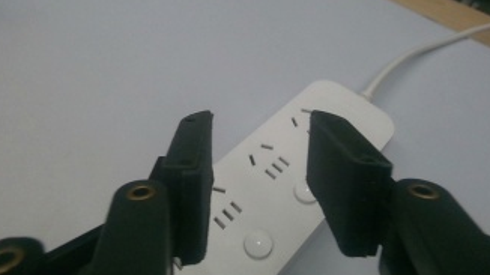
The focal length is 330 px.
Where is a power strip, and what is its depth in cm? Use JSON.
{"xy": [266, 218], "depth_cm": 17.6}
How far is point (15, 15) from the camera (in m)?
0.334
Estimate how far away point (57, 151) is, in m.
0.235
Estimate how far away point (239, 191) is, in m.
0.186
